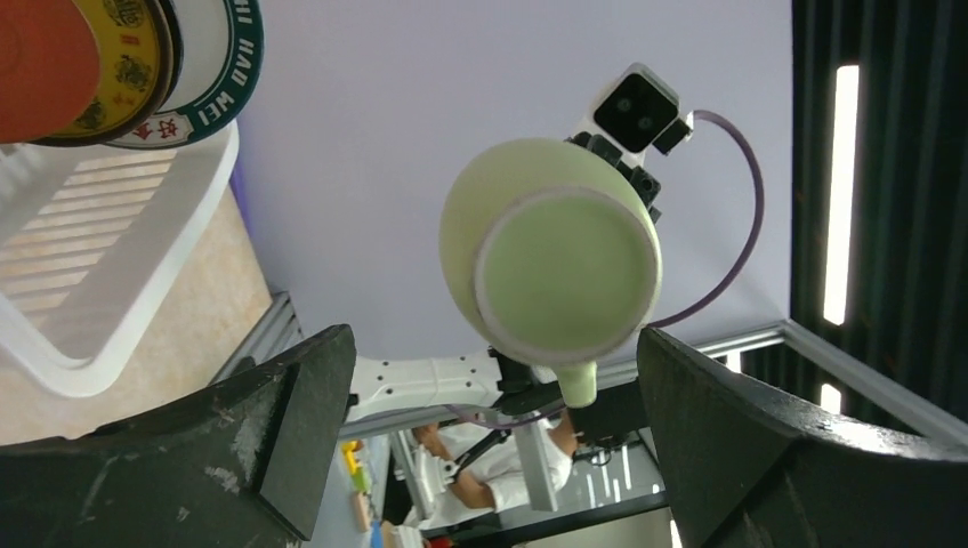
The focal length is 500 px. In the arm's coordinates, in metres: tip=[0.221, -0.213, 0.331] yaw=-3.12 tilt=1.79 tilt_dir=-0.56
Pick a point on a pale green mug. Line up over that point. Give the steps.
Pale green mug: pixel (549, 242)
Going straight down, the gripper lands at: (492, 338)
Offset right in the picture ≈ -0.022 m (measured in the arm's xy plane; from this camera angle, the point appears right of the landing spot)
Offset up in the picture ≈ -0.011 m (measured in the arm's xy plane; from this camera angle, the point appears above the landing spot)
Picture right, in the arm's axes = (cos(yaw), sin(yaw)) = (cos(-3.12), sin(-3.12)) = (-1.000, -0.022)
Picture up, in the arm's axes = (-sin(yaw), cos(yaw)) = (0.022, -1.000)
Move = offset right × picture right + offset up × picture up = -0.022 × (-1.000, -0.022) + (-0.011) × (0.022, -1.000) = (0.022, 0.011) m
New position = tip + move = (0.221, -0.213) + (0.022, 0.011) = (0.243, -0.202) m
Distance to move = √(0.022² + 0.011²) = 0.025 m
Lined up before moving (within 0.02 m)? 0.025 ≥ 0.02, so no
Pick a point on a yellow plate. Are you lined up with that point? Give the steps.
Yellow plate: pixel (129, 23)
Going straight down, the gripper lands at: (492, 338)
Offset right in the picture ≈ -0.264 m
Offset up in the picture ≈ 0.149 m
Picture right, in the arm's axes = (cos(yaw), sin(yaw)) = (cos(-3.12), sin(-3.12)) = (-1.000, -0.022)
Picture up, in the arm's axes = (-sin(yaw), cos(yaw)) = (0.022, -1.000)
Move = offset right × picture right + offset up × picture up = -0.264 × (-1.000, -0.022) + 0.149 × (0.022, -1.000) = (0.267, -0.143) m
New position = tip + move = (0.221, -0.213) + (0.267, -0.143) = (0.488, -0.356) m
Distance to move = √(0.267² + (-0.143)²) = 0.303 m
Lined up (within 0.02 m)? 0.303 ≥ 0.02, so no
